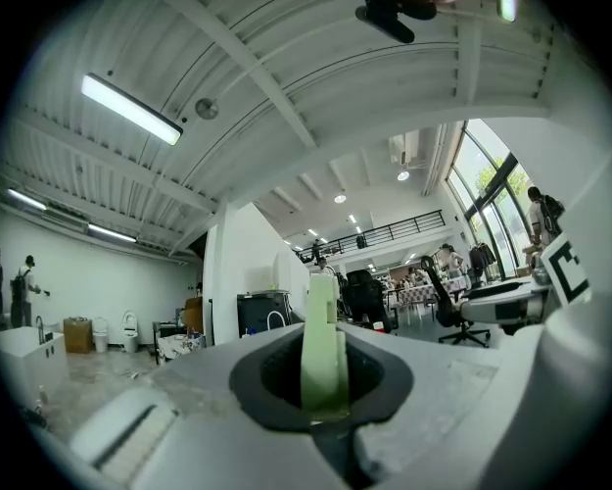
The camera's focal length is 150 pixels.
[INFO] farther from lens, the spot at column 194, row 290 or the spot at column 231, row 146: the spot at column 194, row 290
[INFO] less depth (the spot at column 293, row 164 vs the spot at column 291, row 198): the spot at column 293, row 164
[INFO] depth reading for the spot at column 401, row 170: 532 cm
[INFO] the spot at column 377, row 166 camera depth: 545 cm
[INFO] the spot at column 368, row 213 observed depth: 666 cm
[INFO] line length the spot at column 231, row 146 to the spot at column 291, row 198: 614 cm
